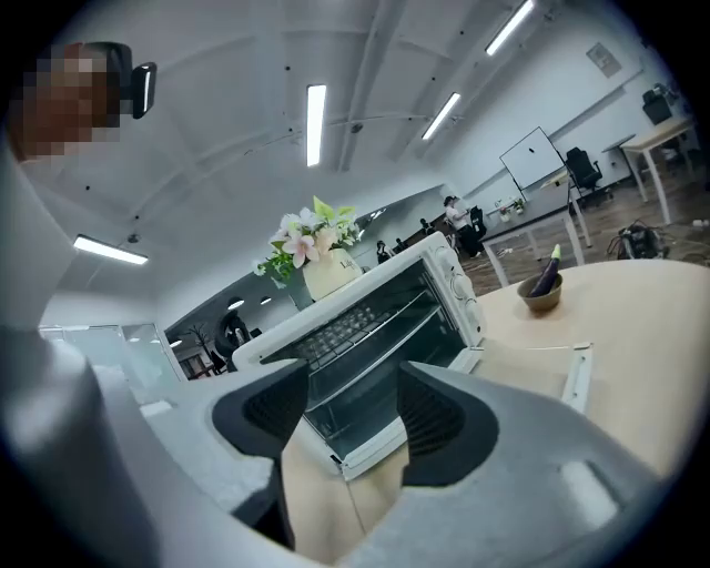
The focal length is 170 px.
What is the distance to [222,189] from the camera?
2.344 meters

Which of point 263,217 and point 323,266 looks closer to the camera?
point 323,266

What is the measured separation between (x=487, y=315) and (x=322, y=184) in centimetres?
380.9

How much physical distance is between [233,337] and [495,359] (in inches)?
29.21

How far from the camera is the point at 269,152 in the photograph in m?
2.288

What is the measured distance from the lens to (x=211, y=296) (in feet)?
8.495

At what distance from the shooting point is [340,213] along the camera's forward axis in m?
0.315

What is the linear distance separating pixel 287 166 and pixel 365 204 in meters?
1.836

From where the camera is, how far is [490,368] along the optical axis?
24.0 centimetres

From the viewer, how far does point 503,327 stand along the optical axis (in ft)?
1.008

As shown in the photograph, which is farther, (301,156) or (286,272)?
(301,156)

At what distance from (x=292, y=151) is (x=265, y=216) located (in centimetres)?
134.4

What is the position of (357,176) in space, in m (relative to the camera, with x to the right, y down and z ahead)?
(0.123, -2.429, 3.608)

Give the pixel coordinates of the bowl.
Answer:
(541, 302)

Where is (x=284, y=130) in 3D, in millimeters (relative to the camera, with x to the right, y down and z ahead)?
(-1107, -2430, 2079)

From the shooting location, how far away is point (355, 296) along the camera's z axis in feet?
0.799

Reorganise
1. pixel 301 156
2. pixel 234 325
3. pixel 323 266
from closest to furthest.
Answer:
pixel 323 266, pixel 234 325, pixel 301 156

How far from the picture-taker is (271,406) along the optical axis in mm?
56
